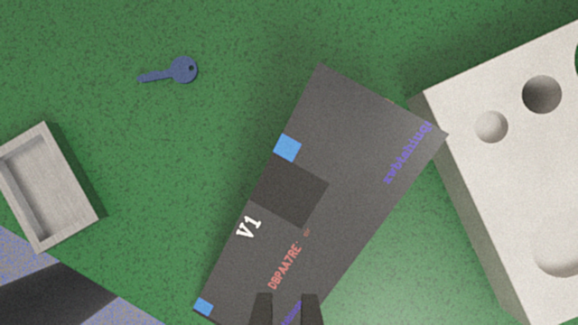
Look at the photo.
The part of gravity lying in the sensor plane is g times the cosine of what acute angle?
87 degrees.

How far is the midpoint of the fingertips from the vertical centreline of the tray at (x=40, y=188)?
178 mm.

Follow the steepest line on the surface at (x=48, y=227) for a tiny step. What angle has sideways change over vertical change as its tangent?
90 degrees.

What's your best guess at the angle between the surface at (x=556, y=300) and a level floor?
0 degrees.

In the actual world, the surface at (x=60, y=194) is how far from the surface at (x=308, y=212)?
179 mm.

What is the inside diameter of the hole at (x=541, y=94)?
23 mm.

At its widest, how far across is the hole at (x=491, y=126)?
19 mm.

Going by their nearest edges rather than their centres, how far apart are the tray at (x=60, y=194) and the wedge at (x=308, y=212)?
84 mm.

